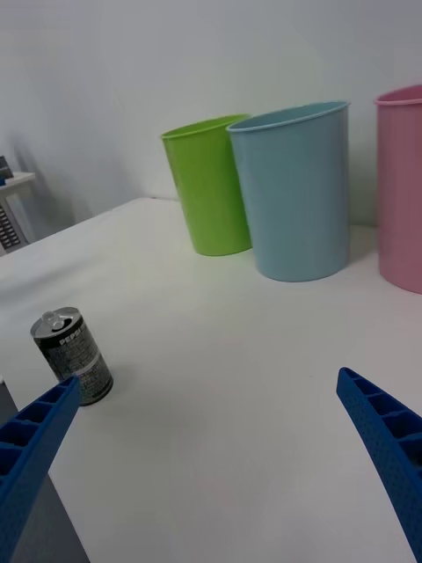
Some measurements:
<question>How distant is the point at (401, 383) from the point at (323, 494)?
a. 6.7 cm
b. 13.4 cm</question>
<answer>b</answer>
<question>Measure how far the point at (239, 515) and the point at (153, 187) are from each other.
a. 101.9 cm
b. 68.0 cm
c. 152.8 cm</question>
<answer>a</answer>
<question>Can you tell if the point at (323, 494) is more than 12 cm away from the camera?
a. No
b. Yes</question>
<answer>b</answer>
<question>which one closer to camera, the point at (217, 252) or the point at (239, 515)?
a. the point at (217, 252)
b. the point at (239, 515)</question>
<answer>b</answer>
